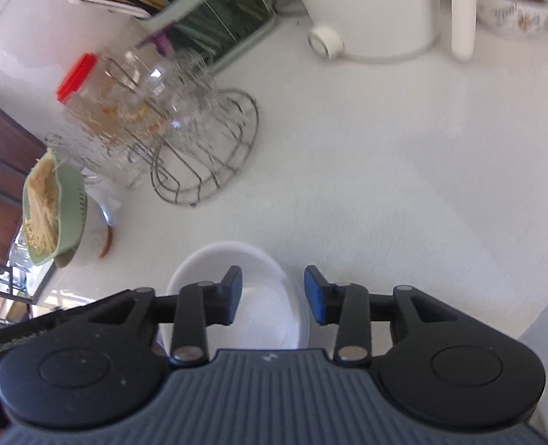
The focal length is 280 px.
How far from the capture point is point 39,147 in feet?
1.08

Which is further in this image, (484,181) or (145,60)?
(145,60)

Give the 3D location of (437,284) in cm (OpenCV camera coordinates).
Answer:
(12.3, 4.9, 18.1)

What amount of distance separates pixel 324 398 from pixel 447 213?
20.0 cm

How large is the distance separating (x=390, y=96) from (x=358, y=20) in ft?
0.28

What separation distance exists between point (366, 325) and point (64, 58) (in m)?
0.53

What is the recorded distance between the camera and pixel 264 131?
0.29m

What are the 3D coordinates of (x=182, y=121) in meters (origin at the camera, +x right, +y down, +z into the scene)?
(-0.082, -0.089, 0.225)

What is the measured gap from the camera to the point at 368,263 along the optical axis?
210 mm

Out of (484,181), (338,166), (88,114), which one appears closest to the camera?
(484,181)

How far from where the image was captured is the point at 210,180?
1.005 feet

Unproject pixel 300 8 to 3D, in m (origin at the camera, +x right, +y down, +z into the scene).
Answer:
(0.045, -0.348, 0.354)

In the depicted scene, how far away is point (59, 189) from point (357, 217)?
0.32m

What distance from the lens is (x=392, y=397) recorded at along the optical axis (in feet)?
0.14

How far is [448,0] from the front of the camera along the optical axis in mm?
239

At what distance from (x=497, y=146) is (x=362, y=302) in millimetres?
220

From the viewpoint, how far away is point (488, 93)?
0.20 meters

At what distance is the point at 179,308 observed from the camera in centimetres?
7.6

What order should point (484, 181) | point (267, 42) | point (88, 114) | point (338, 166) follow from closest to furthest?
point (484, 181) < point (338, 166) < point (88, 114) < point (267, 42)

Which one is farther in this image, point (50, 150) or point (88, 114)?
point (88, 114)

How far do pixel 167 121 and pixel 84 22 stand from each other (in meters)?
0.30

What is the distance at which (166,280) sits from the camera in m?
0.29
